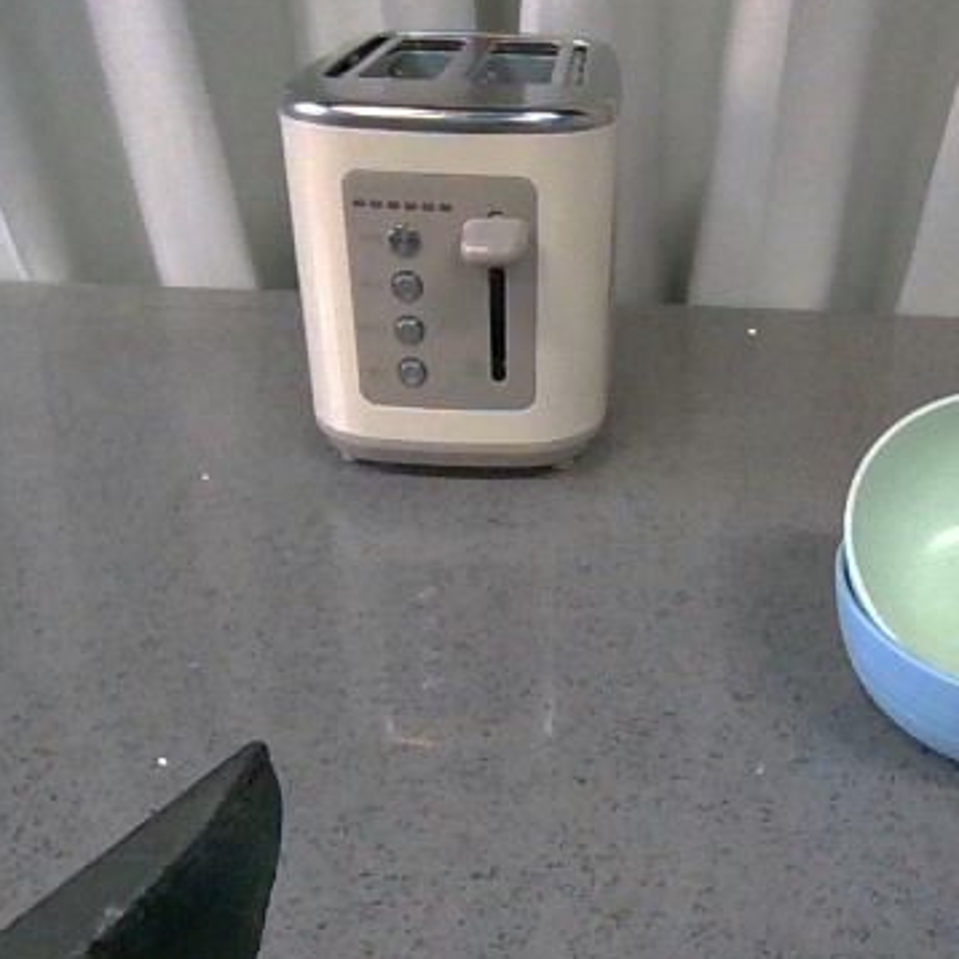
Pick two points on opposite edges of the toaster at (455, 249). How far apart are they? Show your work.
True size ≈ 14.3 cm
Edges: (296, 249), (612, 249)
Size in pixels = 612 - 296 = 316 px
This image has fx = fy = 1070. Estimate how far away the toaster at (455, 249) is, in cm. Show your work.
Distance = focal length × true size / size in pixels = 1070 × 14.3 / 316 = 48.4 cm
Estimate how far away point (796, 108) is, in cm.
69.6
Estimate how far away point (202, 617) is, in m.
0.439
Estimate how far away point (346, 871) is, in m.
0.328
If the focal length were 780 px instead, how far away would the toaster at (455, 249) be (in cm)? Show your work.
Distance = focal length × true size / size in pixels = 780 × 14.3 / 316 = 35.3 cm
